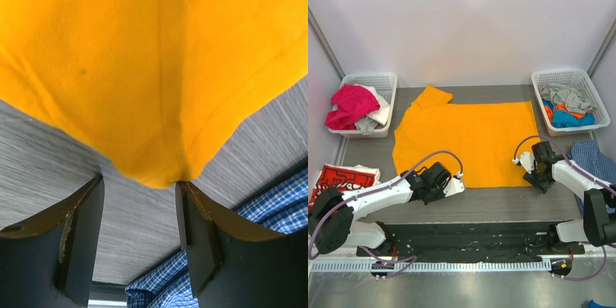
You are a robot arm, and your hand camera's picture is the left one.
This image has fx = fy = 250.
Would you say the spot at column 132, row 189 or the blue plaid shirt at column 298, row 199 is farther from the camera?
The blue plaid shirt at column 298, row 199.
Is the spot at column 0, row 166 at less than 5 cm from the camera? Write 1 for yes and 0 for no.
0
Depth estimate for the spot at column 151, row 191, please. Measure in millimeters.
170 mm.
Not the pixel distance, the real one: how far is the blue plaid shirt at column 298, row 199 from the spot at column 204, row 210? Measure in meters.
0.139 m.
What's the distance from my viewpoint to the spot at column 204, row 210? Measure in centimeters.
9.3 cm.
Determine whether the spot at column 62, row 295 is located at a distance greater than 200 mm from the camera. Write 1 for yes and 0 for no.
0
